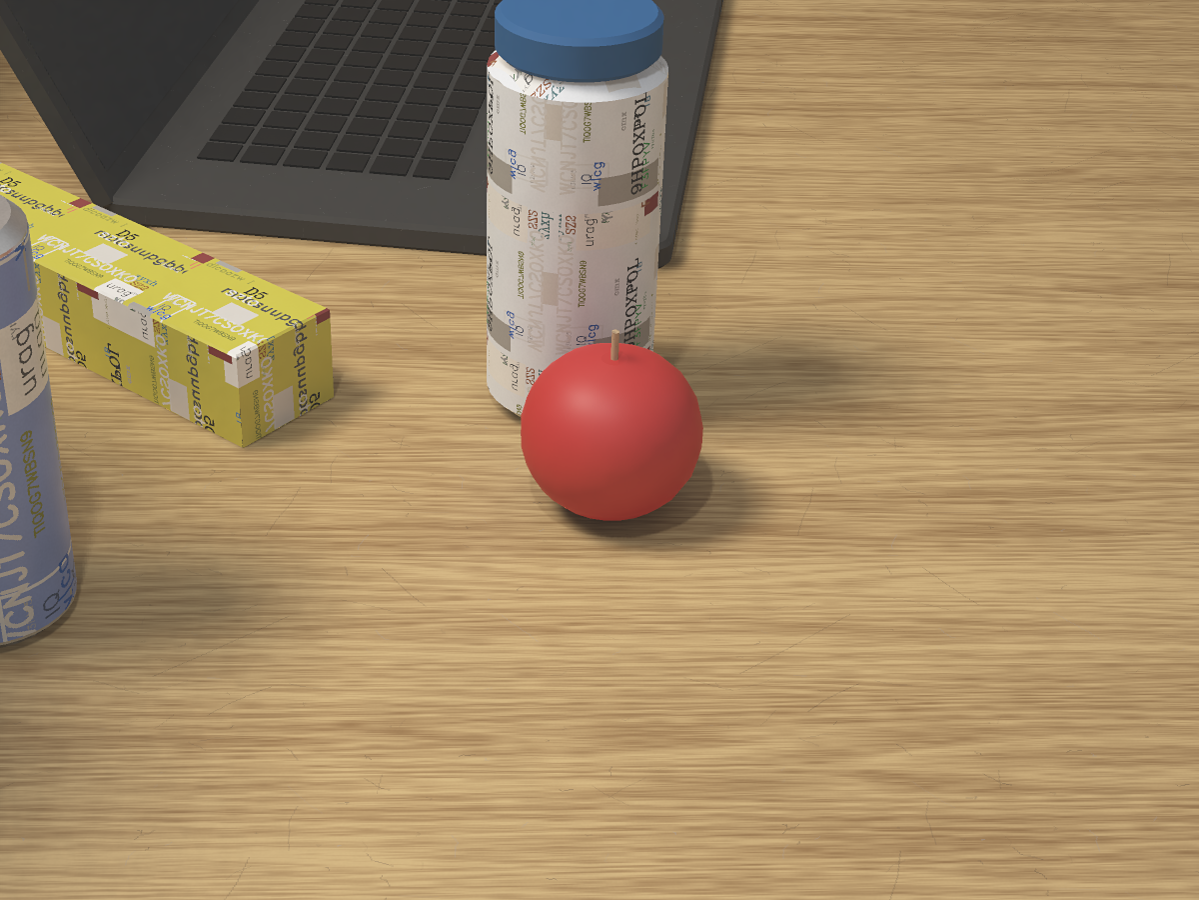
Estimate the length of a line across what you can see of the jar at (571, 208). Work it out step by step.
Real span ≈ 5.9 cm
Endpoints: (487, 208), (660, 208)
Span in the image = 660 - 487 = 173 px
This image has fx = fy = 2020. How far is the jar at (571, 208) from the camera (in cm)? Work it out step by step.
Distance = focal length × real span / span in the image = 2020 × 5.9 / 173 = 68.9 cm
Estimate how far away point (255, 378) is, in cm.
69.8
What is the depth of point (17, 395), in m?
0.570
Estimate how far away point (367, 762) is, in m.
0.574
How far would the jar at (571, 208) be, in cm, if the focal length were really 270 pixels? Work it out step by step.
Distance = focal length × real span / span in the image = 270 × 5.9 / 173 = 9.2 cm
